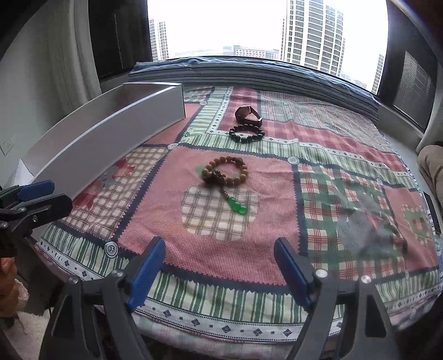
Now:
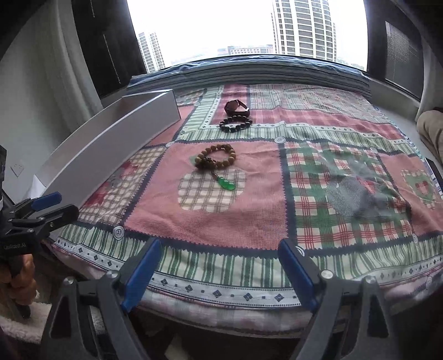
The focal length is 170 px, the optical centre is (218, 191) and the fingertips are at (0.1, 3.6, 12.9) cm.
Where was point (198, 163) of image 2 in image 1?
[207, 177]
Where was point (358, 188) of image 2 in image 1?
[366, 224]
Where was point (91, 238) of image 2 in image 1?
[79, 249]
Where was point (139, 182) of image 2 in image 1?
[136, 189]
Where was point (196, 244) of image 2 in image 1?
[204, 275]
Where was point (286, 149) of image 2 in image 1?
[300, 172]
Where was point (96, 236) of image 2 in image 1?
[84, 249]
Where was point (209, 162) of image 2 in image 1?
[219, 176]
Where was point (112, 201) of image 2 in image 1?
[103, 206]
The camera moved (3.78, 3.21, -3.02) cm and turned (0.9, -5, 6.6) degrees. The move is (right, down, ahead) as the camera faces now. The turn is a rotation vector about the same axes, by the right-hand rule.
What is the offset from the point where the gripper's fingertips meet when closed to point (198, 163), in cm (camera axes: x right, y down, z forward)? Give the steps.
Match in image 1: (207, 177)
Lens distortion: small
Without the rotation = (207, 177) rotated by (-0.9, 5, -6.6) degrees = (220, 180)
Disparity in x = 220 - 198 = 22 px
Pixels from centre = 220 - 218 = 2 px
Depth = (focal length * move right - pixels from centre * move ahead) / disparity = (170 * 3.78 - 2 * (-3.02)) / 22 = (642.6 - (-6.04)) / 22 = 648.64 / 22 = 29.5 cm
Right of the camera = (x - centre x) * depth / focal length = (198 - 218) * 29.5 / 170 = -3.5 cm
Down from the camera = (y - centre y) * depth / focal length = (163 - 191) * 29.5 / 170 = -4.9 cm
Offset = (right, down, depth) - fingertips = (-3.5, -4.9, 29.5) - (0.1, 3.6, 12.9) = (-3.6, -8.5, 16.6) cm
Between the fingers? no
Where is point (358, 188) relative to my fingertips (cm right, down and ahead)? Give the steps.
Match in image 1: (366, 224)
Lens distortion: too large to triangulate
Depth: about 20.0 cm
Right of the camera: about 22.0 cm
Down from the camera: about -0.4 cm
Offset = (right, down, depth) - fingertips = (22.0, -0.4, 20.0) - (0.1, 3.6, 12.9) = (21.9, -4.0, 7.1) cm
Between the fingers? no
